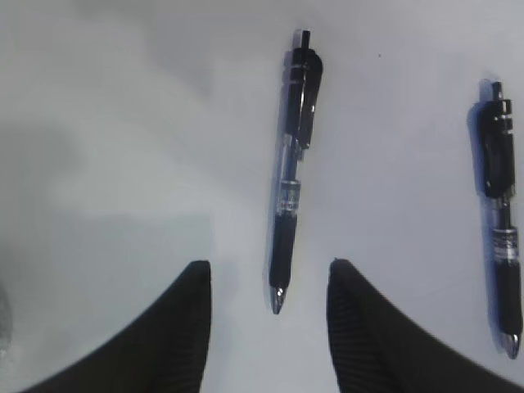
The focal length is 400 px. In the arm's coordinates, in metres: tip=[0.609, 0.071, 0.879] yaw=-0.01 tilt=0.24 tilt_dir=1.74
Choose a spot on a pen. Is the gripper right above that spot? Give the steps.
Pen: at (306, 65)
Spot straight below the gripper: (275, 221)
Error right in the picture ≈ 0.014 m
Error up in the picture ≈ 0.079 m
Picture right, in the arm's axes = (cos(yaw), sin(yaw)) = (cos(-0.01), sin(-0.01)) = (1.000, -0.010)
Picture up, in the arm's axes = (-sin(yaw), cos(yaw)) = (0.010, 1.000)
Move = error right × picture right + error up × picture up = 0.014 × (1.000, -0.010) + 0.079 × (0.010, 1.000) = (0.015, 0.079) m
New position = tip + move = (0.609, 0.071) + (0.015, 0.079) = (0.624, 0.150) m
Distance to move = √(0.015² + 0.079²) = 0.080 m
Lined up (within 0.02 m)? 0.080 ≥ 0.02, so no
